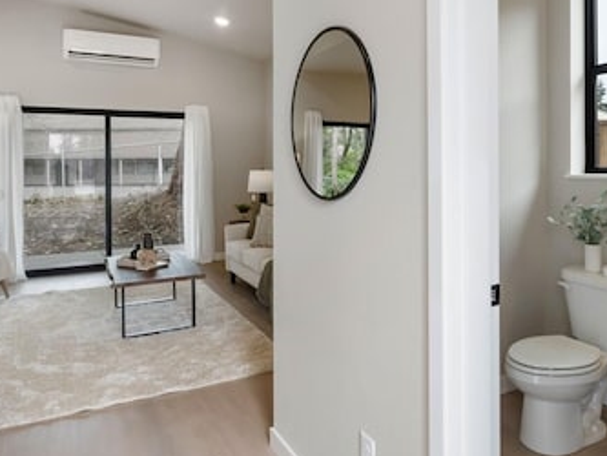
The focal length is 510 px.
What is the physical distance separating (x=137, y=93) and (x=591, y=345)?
218 inches

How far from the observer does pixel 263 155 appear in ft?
22.9

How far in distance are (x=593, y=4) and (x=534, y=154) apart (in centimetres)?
84

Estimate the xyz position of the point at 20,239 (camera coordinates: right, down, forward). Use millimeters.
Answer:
(-3039, 98, 5832)

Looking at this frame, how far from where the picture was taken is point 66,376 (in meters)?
3.21

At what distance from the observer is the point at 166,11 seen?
5.37m

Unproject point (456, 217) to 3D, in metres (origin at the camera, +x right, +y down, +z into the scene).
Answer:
(0.37, -0.03, 1.23)

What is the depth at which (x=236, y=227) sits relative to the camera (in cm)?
561

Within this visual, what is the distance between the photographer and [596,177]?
97.1 inches

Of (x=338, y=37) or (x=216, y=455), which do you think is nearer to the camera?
(x=338, y=37)

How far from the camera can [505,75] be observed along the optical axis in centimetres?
252

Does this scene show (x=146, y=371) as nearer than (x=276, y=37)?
No

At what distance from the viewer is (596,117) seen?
2.55 meters

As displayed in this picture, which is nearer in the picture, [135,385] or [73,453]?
[73,453]

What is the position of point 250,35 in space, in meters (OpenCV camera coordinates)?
(-0.58, -2.18, 5.66)

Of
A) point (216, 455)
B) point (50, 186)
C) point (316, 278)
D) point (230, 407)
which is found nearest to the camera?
point (316, 278)

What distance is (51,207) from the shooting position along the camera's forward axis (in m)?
6.14

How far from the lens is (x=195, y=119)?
251 inches

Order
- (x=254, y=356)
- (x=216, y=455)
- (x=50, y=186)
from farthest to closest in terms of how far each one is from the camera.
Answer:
(x=50, y=186) > (x=254, y=356) > (x=216, y=455)

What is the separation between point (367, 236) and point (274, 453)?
4.09 ft

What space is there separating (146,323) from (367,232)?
3.01 m

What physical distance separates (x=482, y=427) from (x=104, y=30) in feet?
20.2

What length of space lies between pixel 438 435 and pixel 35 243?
5.87m
